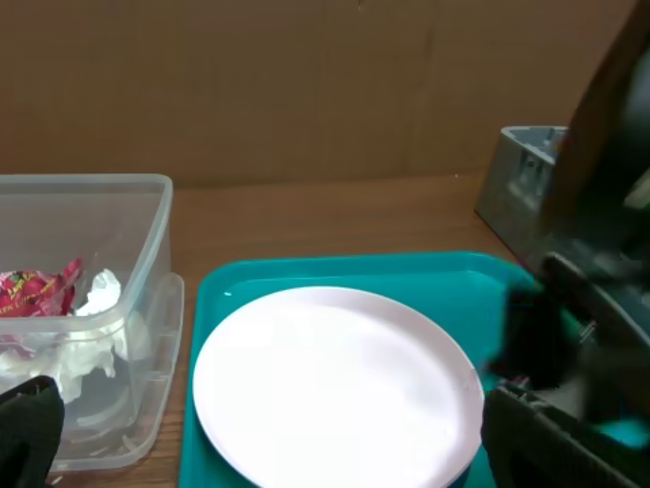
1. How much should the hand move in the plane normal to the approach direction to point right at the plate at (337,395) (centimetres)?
right: 4.3 centimetres, then down: 14.7 centimetres
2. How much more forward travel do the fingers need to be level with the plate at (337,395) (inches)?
5.9 inches
